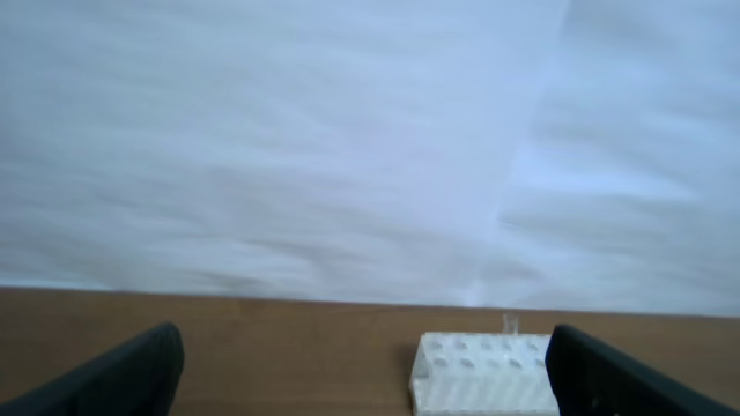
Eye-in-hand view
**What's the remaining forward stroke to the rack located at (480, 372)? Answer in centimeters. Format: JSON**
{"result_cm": 21.4}

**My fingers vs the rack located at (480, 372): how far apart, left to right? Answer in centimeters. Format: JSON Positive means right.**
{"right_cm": 12.0}

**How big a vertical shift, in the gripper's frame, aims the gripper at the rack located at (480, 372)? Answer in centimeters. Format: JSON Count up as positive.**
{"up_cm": -26.1}

